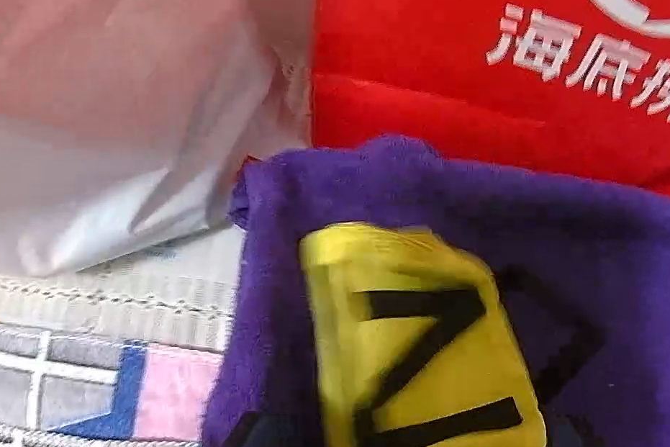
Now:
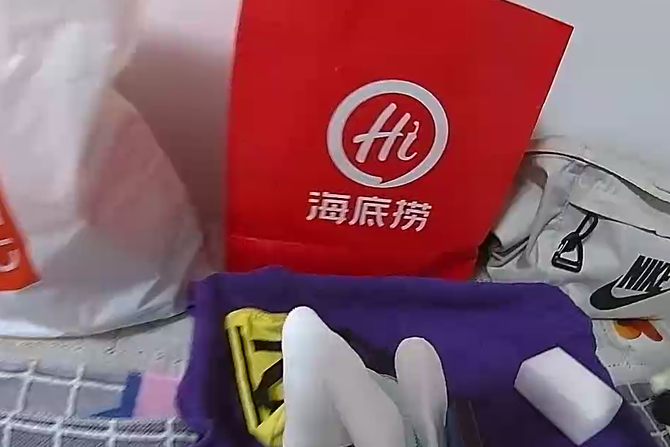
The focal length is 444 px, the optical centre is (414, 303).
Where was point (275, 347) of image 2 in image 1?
[404, 308]
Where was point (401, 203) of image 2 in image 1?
[664, 67]
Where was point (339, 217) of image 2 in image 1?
[550, 67]
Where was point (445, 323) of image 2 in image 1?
[660, 269]
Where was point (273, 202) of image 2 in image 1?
[421, 18]
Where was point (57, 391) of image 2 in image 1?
[14, 382]
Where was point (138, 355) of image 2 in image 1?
[144, 304]
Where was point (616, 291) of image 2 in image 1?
out of view
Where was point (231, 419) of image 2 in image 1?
out of view
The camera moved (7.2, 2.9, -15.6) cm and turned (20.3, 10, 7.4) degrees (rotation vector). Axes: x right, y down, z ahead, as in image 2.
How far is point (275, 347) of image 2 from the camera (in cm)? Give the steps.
Match in image 1: (404, 308)
Lens distortion: small
Without the rotation = (404, 308) rotated by (-20.3, -10, -7.4) degrees = (333, 482)
Shift in y = 482 − 347 = 135 px
Pixels from centre = 482 − 303 = 179 px
Depth = (focal length × move down − pixels from centre × move ahead) / shift = (444 × 2.9 − 179 × (-15.6)) / 135 = (1287.6 − (-2792.4)) / 135 = 4080 / 135 = 30.2 cm
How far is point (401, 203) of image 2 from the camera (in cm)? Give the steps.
Match in image 1: (664, 67)
Lens distortion: too large to triangulate
Depth ≈ 33.5 cm
